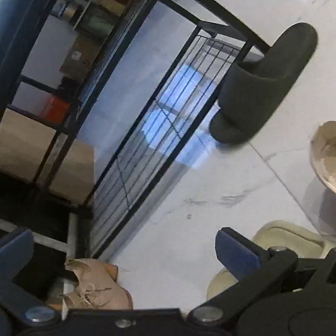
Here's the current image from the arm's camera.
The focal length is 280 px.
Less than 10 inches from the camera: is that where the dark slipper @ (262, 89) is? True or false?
false
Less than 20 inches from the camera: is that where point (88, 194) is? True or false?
false
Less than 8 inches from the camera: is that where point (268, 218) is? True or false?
false
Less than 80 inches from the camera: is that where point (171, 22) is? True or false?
true
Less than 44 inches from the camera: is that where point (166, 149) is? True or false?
true
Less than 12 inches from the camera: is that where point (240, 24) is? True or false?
false
